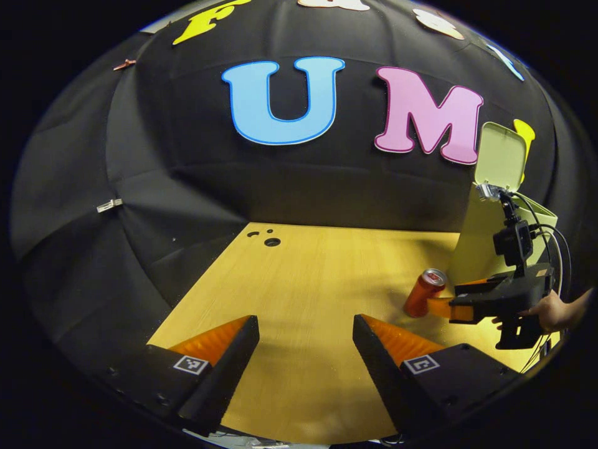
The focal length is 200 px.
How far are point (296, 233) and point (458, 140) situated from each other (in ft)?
2.130

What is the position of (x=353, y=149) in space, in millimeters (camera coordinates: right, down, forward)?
(149, -234, 500)

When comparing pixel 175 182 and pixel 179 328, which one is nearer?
pixel 179 328

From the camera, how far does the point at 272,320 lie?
1.181 ft

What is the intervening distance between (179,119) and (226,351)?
68.8 centimetres

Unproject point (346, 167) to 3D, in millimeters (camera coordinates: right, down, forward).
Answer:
(133, -185, 536)

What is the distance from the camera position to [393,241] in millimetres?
627

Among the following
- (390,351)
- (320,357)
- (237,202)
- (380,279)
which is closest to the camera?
(390,351)

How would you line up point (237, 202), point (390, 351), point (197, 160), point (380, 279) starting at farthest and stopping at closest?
point (237, 202) → point (197, 160) → point (380, 279) → point (390, 351)

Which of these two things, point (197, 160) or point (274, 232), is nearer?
point (197, 160)

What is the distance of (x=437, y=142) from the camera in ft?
1.394

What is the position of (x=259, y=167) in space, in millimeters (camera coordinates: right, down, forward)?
(-119, -194, 568)

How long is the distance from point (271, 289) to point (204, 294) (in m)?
0.167

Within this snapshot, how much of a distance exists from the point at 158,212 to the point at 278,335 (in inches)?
23.43

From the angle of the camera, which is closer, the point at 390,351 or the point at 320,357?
the point at 390,351

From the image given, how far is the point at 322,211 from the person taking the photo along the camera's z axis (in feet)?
2.128

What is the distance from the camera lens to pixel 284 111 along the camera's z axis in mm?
450

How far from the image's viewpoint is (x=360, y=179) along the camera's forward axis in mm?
552

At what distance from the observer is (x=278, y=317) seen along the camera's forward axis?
0.368m

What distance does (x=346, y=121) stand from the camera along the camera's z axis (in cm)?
45.2

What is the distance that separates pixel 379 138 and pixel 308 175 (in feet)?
0.785

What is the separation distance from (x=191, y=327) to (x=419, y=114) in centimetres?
81.4

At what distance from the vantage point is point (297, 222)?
2.291 feet
